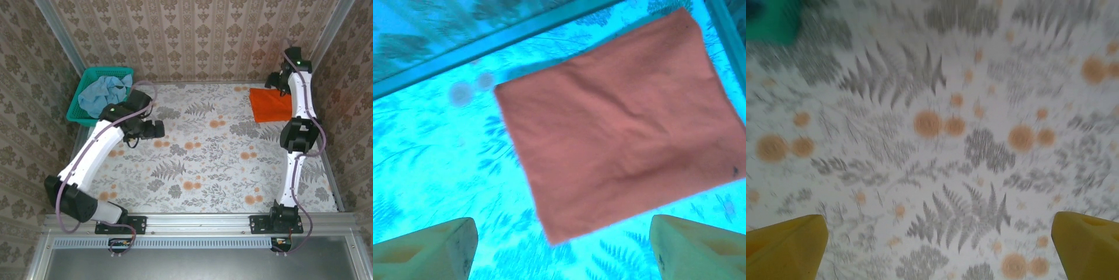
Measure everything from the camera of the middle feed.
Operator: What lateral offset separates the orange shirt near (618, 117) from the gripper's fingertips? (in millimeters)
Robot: right by 67
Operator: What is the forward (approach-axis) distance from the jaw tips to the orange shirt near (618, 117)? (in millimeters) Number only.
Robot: 183
